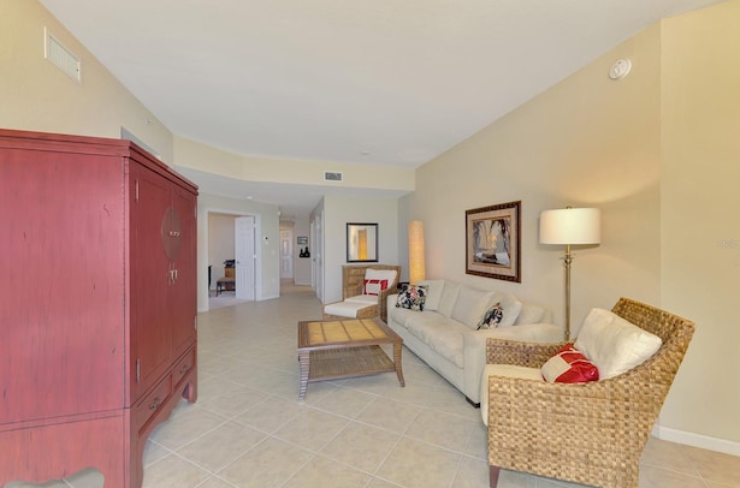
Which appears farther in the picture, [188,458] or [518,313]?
[518,313]

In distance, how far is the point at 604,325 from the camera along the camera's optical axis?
5.69 feet

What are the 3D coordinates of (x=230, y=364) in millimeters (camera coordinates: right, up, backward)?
(-1543, -1339, -3324)

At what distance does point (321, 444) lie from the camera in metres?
1.99

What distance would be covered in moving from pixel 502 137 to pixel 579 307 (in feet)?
6.34

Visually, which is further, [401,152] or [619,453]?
[401,152]

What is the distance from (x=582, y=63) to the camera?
230cm

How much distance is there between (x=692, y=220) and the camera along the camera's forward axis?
6.00 ft

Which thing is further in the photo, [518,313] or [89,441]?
[518,313]

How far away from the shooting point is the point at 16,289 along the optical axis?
1319mm

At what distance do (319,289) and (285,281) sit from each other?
3.88 meters

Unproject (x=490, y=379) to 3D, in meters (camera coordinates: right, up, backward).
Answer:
(0.64, -0.71, -1.55)

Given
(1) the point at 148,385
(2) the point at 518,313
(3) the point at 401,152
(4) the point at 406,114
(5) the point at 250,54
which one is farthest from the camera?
(3) the point at 401,152

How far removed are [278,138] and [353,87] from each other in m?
1.67

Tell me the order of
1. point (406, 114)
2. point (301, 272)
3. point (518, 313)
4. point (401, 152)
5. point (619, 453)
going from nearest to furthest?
point (619, 453) < point (518, 313) < point (406, 114) < point (401, 152) < point (301, 272)

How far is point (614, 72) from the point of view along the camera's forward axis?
211cm

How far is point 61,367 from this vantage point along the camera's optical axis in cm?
140

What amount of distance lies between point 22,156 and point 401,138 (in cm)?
346

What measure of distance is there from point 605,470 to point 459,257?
2913 mm

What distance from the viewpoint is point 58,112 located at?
190cm

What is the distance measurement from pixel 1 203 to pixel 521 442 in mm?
2656

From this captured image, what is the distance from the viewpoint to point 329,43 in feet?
6.80

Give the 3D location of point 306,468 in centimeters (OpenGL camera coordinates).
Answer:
(-38, -133, -177)
